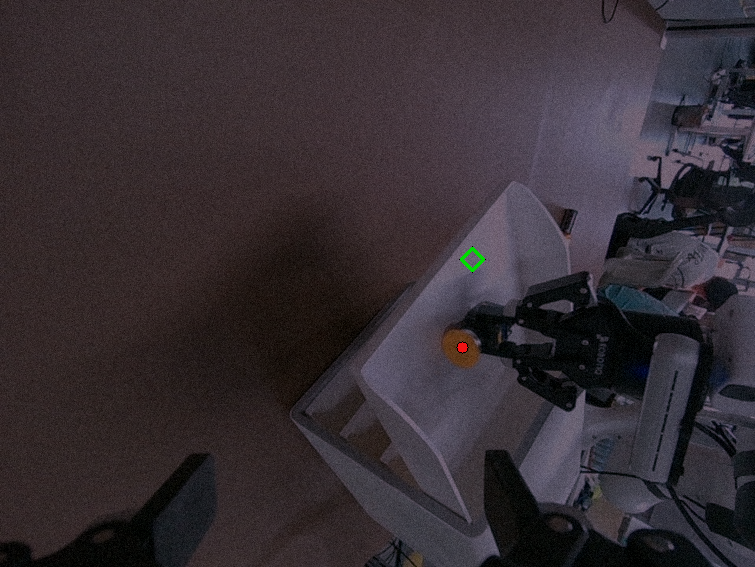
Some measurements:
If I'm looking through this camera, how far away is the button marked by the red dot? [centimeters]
About 42.0 centimeters.
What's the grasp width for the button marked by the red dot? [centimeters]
About 3.6 centimeters.
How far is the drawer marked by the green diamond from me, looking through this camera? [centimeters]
About 43.3 centimeters.
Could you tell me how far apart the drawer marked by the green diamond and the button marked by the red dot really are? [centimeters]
About 8.4 centimeters.
